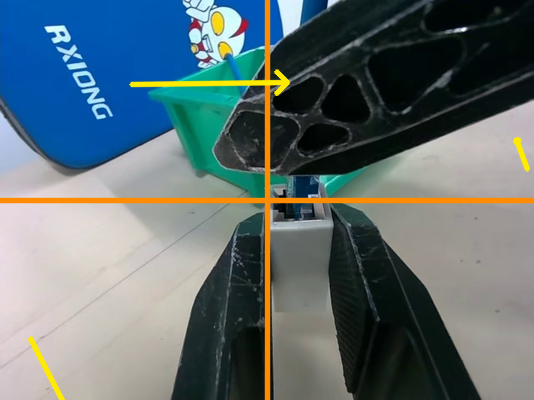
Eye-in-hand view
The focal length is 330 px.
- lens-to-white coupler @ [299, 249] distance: 8 cm
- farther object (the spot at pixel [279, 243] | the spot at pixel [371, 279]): The spot at pixel [279, 243]
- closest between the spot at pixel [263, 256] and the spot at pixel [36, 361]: The spot at pixel [263, 256]
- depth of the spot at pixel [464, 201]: 17 cm
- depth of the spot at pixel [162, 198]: 26 cm
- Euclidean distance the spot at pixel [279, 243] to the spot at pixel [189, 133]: 18 cm
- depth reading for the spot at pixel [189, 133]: 24 cm
